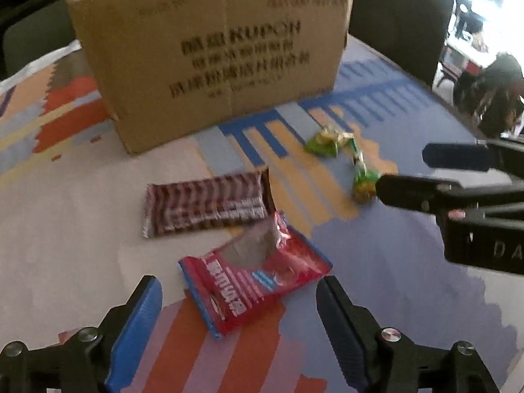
Question: For the green lollipop, the stationary target, which direction must the red snack packet located at <254, 279> be moved horizontally in the image?
Answer: Right.

Question: Would a person carrying the dark striped packet located at <206, 202> over to the green lollipop have to move it toward the right or the left side of the photo?
Answer: Right.

Question: On the image's horizontal axis, does the green lollipop fall left or right of the open cardboard box located at <215, 51>?
Answer: Right.

